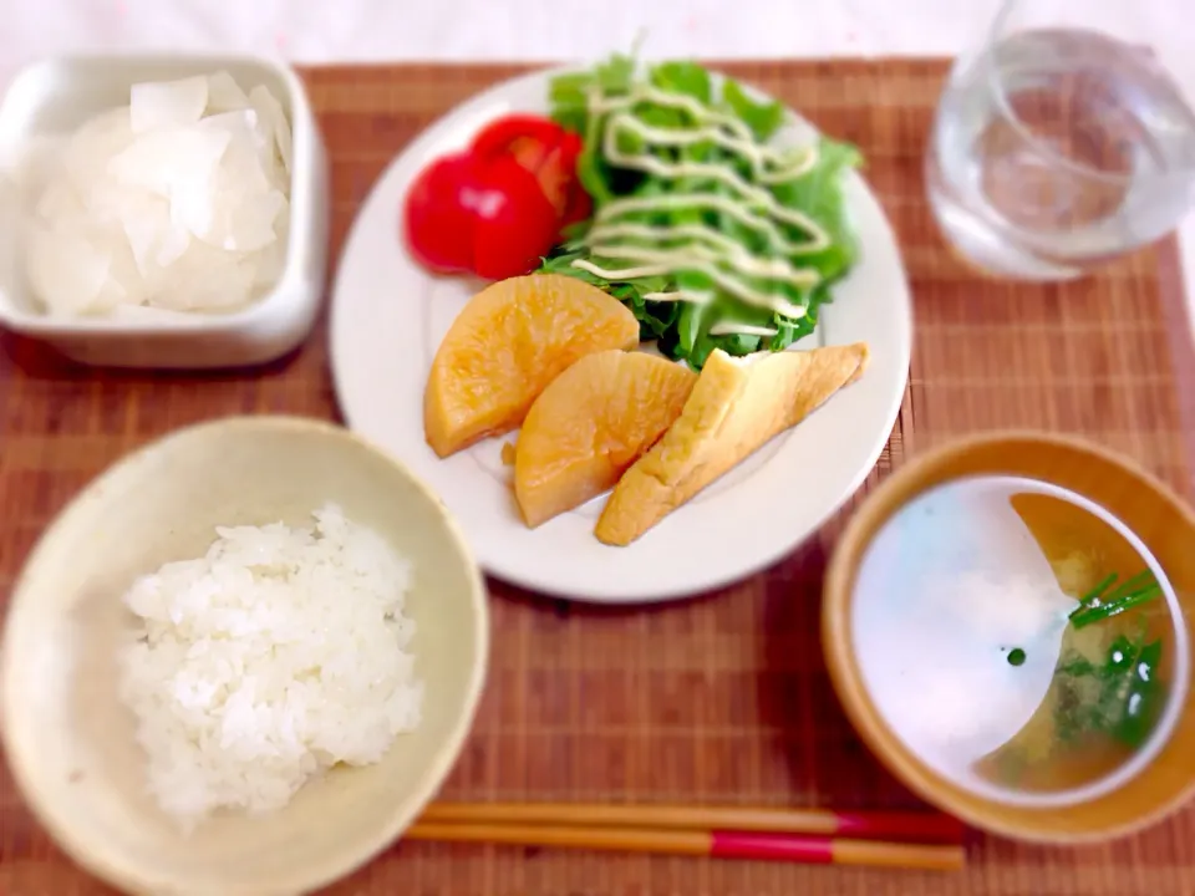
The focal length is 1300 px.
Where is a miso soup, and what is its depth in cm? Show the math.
Location: (1021, 641)
Edge pixels: (884, 527), (1155, 753)
Apparent size = √((1155 - 884)² + (753 - 527)²) = 353 px
Actual size ≈ 12.5 cm
Distance from the camera = focal length · actual size / apparent size = 1300 · 12.5 / 353 = 46.0 cm
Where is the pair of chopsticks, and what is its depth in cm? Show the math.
Location: (707, 833)
Edge pixels: (418, 823), (961, 843)
Apparent size = √((961 - 418)² + (843 - 823)²) = 543 px
Actual size ≈ 19.5 cm
Distance from the camera = focal length · actual size / apparent size = 1300 · 19.5 / 543 = 46.7 cm
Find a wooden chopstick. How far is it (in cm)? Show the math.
Location: (702, 841)
Edge pixels: (408, 831), (961, 856)
Apparent size = √((961 - 408)² + (856 - 831)²) = 554 px
Actual size ≈ 19.8 cm
Distance from the camera = focal length · actual size / apparent size = 1300 · 19.8 / 554 = 46.5 cm
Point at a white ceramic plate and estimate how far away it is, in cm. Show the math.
Location: (565, 545)
Edge pixels: (331, 326), (864, 476)
Apparent size = √((864 - 331)² + (476 - 326)²) = 554 px
Actual size ≈ 20.1 cm
Distance from the camera = focal length · actual size / apparent size = 1300 · 20.1 / 554 = 47.2 cm
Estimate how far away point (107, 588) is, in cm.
42.7
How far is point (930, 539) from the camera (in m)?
0.467
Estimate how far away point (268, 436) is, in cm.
41.9
